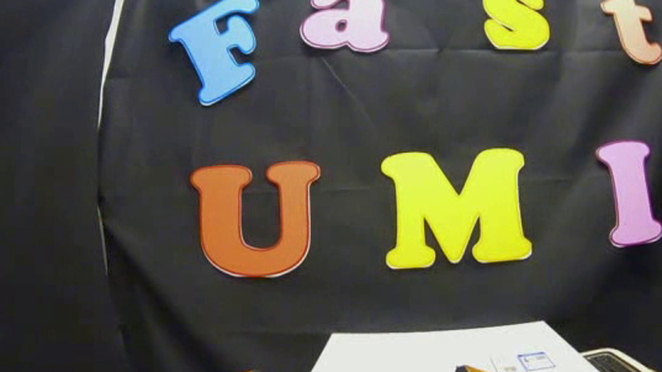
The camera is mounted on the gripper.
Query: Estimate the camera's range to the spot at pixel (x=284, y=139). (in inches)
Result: Somewhere near 35.7 inches.
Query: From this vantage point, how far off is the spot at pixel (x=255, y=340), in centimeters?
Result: Depth: 84.3 centimeters.
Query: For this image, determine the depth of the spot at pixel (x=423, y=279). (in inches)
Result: Around 33.1 inches.
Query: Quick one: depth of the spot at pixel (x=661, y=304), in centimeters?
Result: Depth: 70.4 centimeters.
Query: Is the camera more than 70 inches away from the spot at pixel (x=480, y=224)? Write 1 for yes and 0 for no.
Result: 0
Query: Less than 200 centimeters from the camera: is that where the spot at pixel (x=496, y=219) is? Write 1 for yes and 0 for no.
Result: 1
